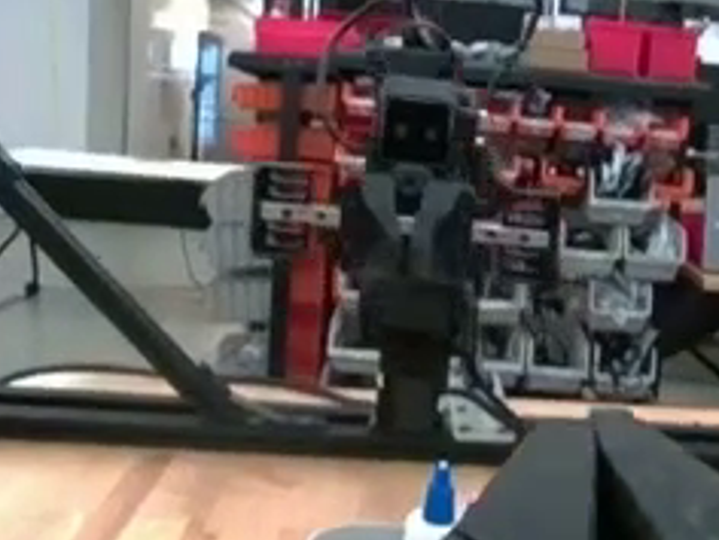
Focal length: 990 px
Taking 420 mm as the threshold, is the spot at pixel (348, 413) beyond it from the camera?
Yes.
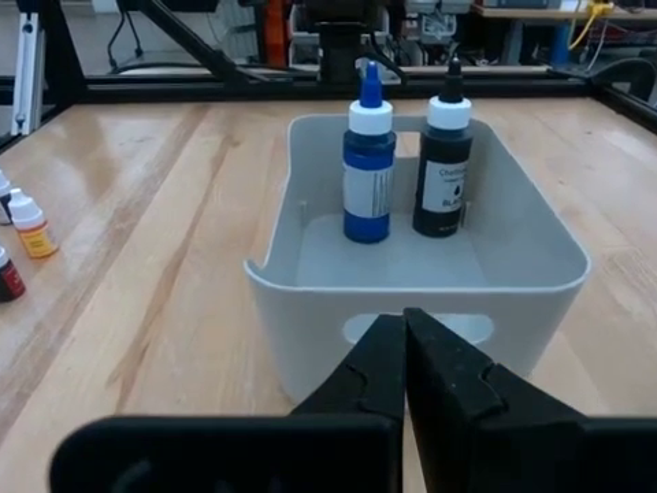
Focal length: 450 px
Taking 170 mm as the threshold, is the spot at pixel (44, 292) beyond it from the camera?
Yes.
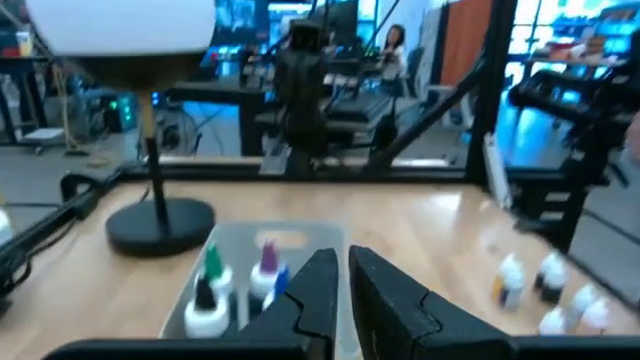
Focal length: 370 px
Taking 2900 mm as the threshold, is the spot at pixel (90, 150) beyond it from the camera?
Yes.
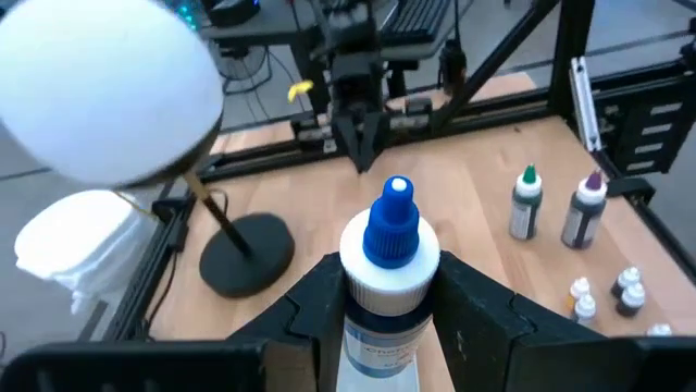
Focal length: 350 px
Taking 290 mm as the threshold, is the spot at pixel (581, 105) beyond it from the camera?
Yes.
